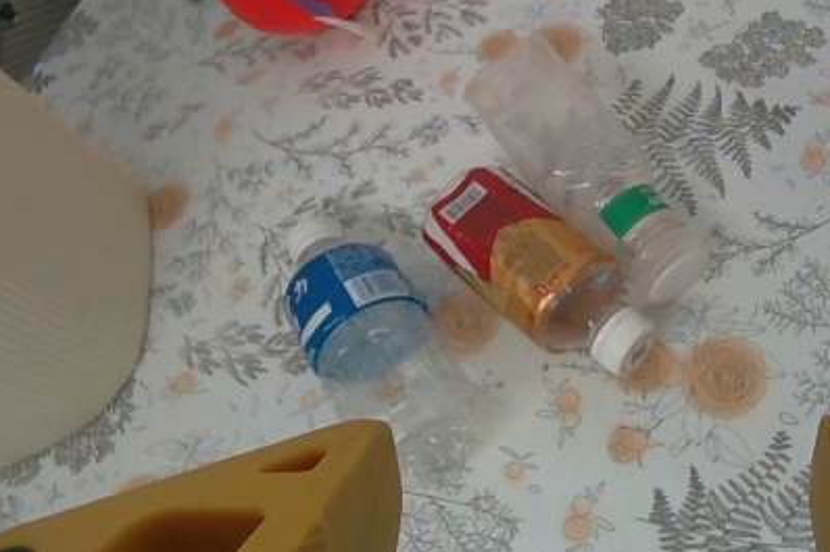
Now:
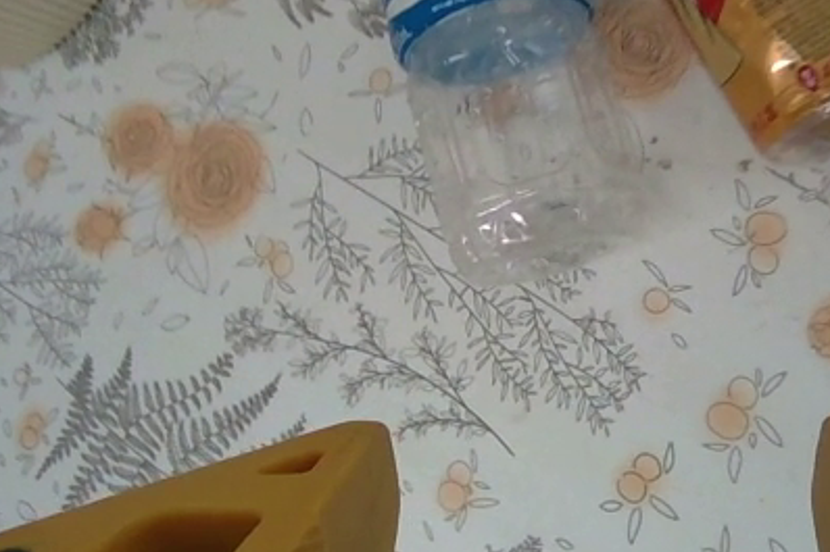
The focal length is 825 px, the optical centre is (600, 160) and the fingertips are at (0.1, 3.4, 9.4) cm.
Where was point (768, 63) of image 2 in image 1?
[520, 291]
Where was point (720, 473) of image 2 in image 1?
out of view
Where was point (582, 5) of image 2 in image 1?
[415, 302]
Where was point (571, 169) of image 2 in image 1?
[440, 408]
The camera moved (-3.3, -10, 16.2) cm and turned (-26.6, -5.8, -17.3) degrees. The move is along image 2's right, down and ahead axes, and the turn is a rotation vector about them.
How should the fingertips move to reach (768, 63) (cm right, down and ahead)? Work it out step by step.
In image 1: (520, 291)
Lens distortion: small
Without the rotation = (520, 291) rotated by (26.6, 5.8, 17.3) degrees = (626, -114)
Parallax in y = -114 - 63 = -177 px
Pixels from centre = -114 - 160 = -274 px
Depth = (focal length · move down - pixels from centre · move ahead) / parallax = (825 · (-10) - (-274) · 16.2) / (-177) = (-8250 - (-4438.8)) / (-177) = -3811.2 / (-177) = 21.5 cm
Right of the camera = (x - centre x) · depth / focal length = (768 - 600) · 21.5 / 825 = 4.4 cm
Down from the camera = (y - centre y) · depth / focal length = (63 - 160) · 21.5 / 825 = -2.5 cm
From the fingertips = (right, down, depth) - fingertips = (4.4, -2.5, 21.5) - (0.1, 3.4, 9.4) = (4.3, -5.9, 12.1) cm
Would the fingertips close on that exact spot? no
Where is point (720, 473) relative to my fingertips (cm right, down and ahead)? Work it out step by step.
In image 1: out of view, so can't triangulate
Depth by eye ≈ 25.3 cm
Right of the camera = (x - centre x) · depth / focal length = (720 - 600) · 25.3 / 825 = 3.7 cm
Down from the camera = (y - centre y) · depth / focal length = (473 - 160) · 25.3 / 825 = 9.6 cm
From the fingertips = (right, down, depth) - fingertips = (3.7, 9.6, 25.3) - (0.1, 3.4, 9.4) = (3.6, 6.2, 15.9) cm
Would the fingertips close on that exact spot? no
